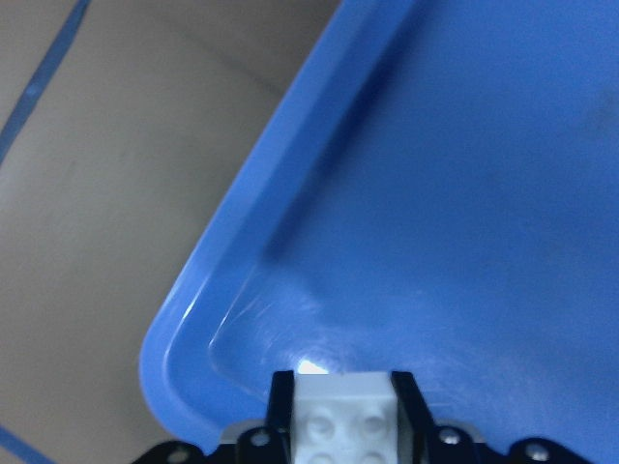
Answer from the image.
Q: Find out if the spot at pixel (260, 390) is farther than 10 cm from the camera
A: yes
Q: Measure the straight-line distance from the spot at pixel (446, 297) to the spot at pixel (142, 291).
A: 16.2 cm
Q: How far from the camera would you say the spot at pixel (549, 273) is?
A: 22.0 cm
Q: distance from camera to the spot at pixel (142, 291)?
A: 24.6 cm
Q: What's the depth to the spot at pixel (372, 118)?
A: 22.4 cm
